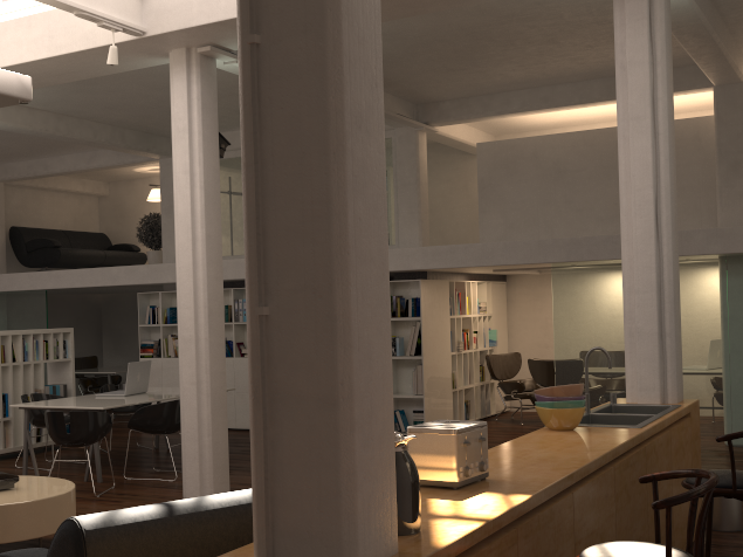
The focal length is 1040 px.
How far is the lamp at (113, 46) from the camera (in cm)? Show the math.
Edges: (112, 30), (112, 65)
Real size ≈ 36.2 cm
Apparent size = 65 − 30 = 35 px
Distance from the camera = focal length × real size / apparent size = 1040 × 36.2 / 35 = 1075.7 cm
